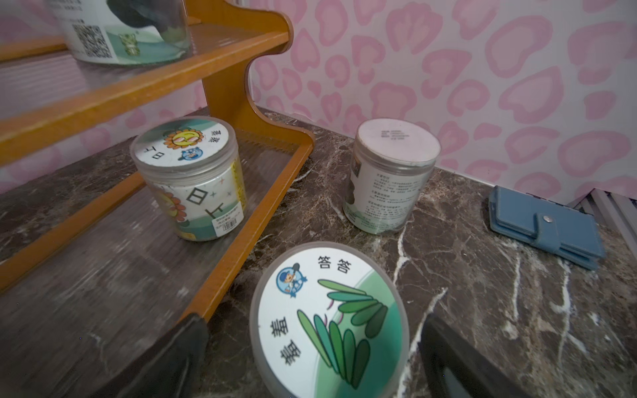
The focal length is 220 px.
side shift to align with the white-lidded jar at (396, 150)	8.1 cm right
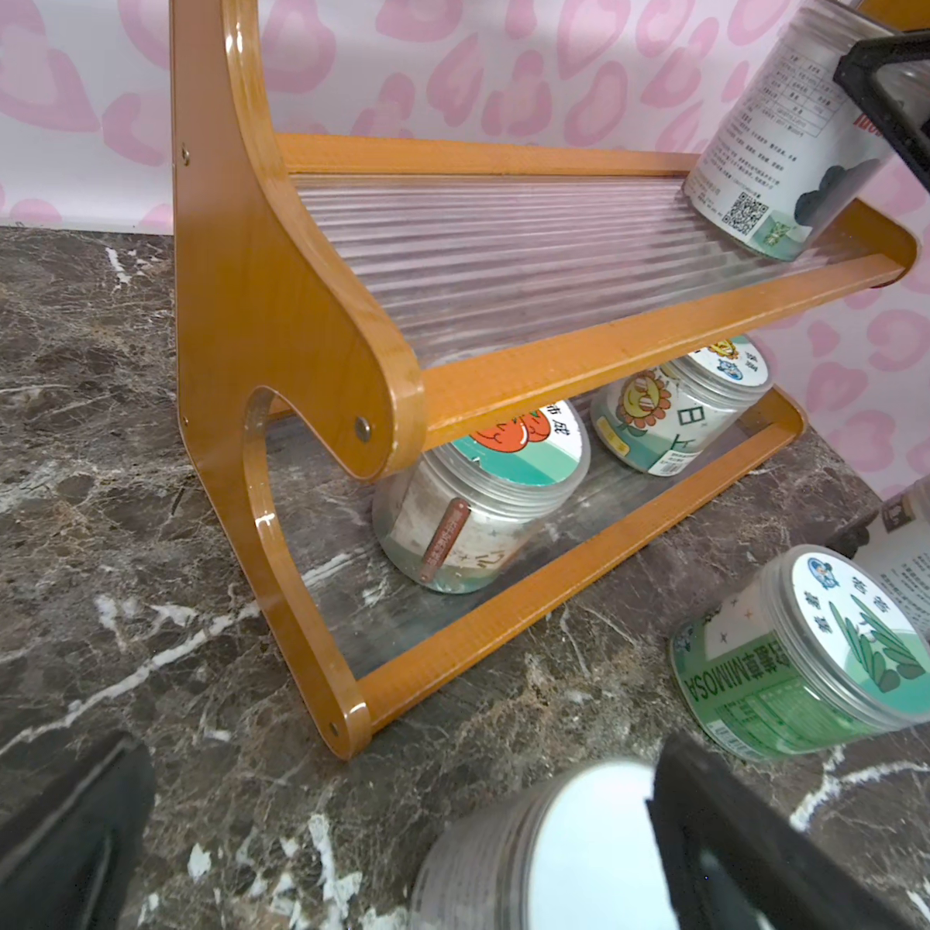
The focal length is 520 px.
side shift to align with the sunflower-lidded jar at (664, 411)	18.1 cm right
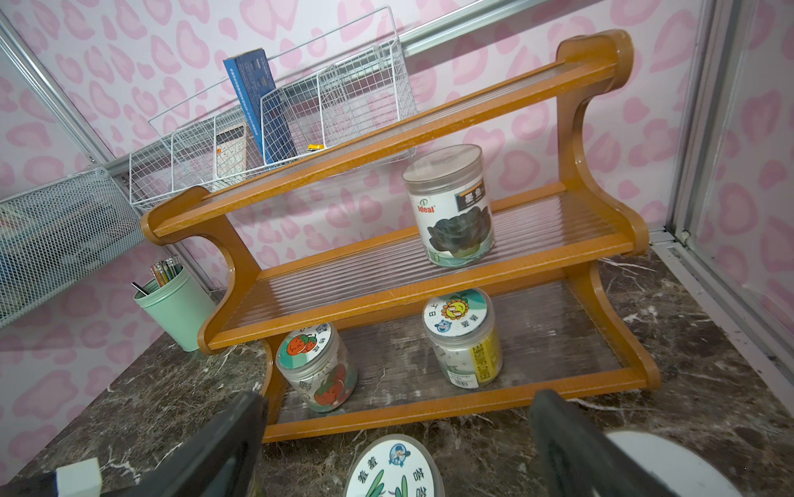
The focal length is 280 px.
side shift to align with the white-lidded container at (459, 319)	7.3 cm right
